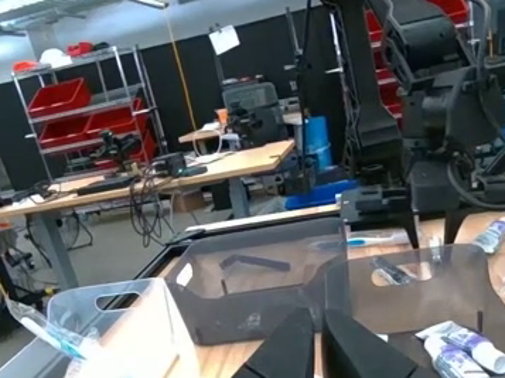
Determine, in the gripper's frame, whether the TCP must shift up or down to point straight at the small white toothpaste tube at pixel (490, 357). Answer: down
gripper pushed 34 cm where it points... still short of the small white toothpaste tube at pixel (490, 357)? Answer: no
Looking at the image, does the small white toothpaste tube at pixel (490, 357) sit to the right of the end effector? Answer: yes
